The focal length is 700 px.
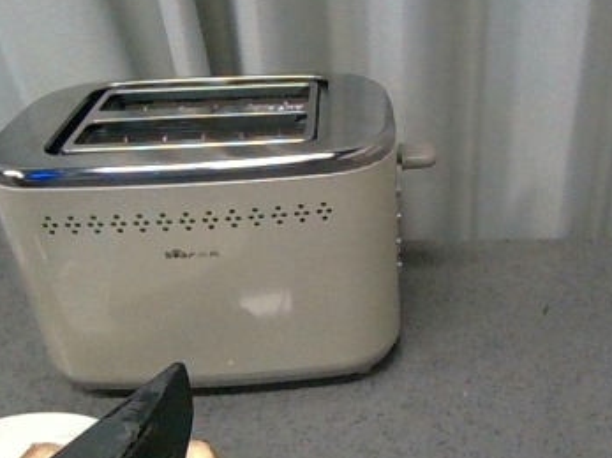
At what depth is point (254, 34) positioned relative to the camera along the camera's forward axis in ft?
1.930

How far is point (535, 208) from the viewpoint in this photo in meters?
0.647

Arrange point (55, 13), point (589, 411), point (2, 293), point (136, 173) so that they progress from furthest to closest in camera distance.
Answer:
point (2, 293) → point (55, 13) → point (589, 411) → point (136, 173)

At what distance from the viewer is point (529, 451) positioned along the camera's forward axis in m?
0.431

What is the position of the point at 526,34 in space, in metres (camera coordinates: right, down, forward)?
(0.186, -0.166, 0.574)

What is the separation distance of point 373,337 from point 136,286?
0.157 m

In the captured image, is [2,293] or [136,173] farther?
[2,293]

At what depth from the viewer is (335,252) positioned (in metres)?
0.438

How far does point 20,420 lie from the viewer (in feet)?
1.566

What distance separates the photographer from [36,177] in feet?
1.377

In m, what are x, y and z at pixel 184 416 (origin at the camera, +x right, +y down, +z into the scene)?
(-0.016, 0.026, 0.101)

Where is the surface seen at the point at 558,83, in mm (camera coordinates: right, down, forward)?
(214, -124, 571)

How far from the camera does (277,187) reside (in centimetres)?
41.3

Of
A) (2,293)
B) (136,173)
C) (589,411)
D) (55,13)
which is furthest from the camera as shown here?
(2,293)

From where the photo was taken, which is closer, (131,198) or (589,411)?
(131,198)

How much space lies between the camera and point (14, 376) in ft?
1.806

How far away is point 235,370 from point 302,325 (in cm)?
5.9

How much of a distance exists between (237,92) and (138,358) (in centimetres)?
19.5

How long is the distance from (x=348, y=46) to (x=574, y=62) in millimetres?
196

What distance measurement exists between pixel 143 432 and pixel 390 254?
0.388 meters

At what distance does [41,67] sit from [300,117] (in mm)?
273

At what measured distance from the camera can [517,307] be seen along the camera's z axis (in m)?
0.558

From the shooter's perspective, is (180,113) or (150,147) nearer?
(150,147)
